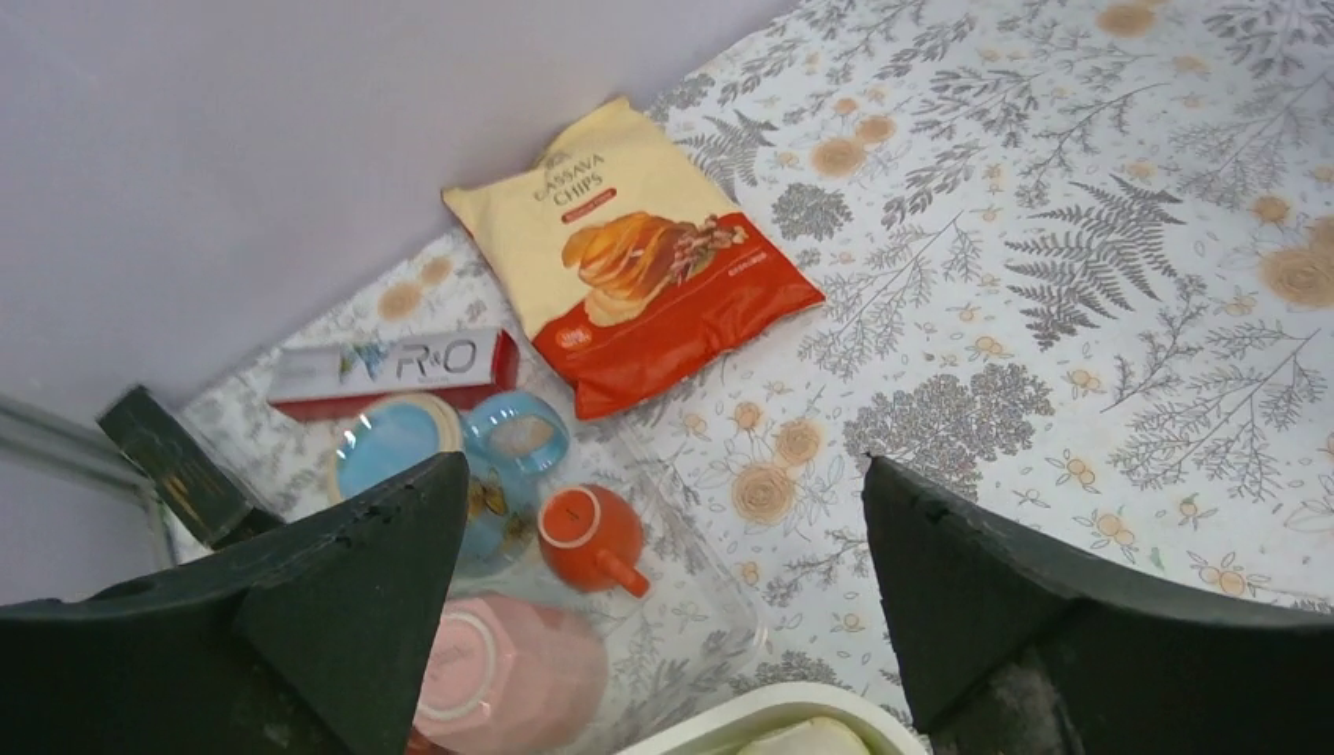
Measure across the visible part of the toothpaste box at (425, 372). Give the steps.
Real size ≈ 19.1 cm
Edges: (270, 387), (517, 364)
Apparent size = √((517 − 270)² + (387 − 364)²) = 248 px
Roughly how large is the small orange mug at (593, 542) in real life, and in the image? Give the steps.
Real size ≈ 6.2 cm
Edges: (542, 549), (642, 537)
Apparent size = √((642 − 542)² + (549 − 537)²) = 101 px
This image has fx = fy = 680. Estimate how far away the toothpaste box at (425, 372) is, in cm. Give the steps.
Distance from the camera = focal length × real size ÷ apparent size = 680 × 19.1 ÷ 248 = 52.4 cm
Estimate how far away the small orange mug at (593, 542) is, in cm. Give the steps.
Distance from the camera = focal length × real size ÷ apparent size = 680 × 6.2 ÷ 101 = 41.7 cm
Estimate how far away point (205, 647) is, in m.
0.07
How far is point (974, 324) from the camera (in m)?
0.46
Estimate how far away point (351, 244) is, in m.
0.57
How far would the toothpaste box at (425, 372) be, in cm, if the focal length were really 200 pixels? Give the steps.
Distance from the camera = focal length × real size ÷ apparent size = 200 × 19.1 ÷ 248 = 15.4 cm
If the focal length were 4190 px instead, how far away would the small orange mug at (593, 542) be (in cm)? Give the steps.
Distance from the camera = focal length × real size ÷ apparent size = 4190 × 6.2 ÷ 101 = 257.2 cm
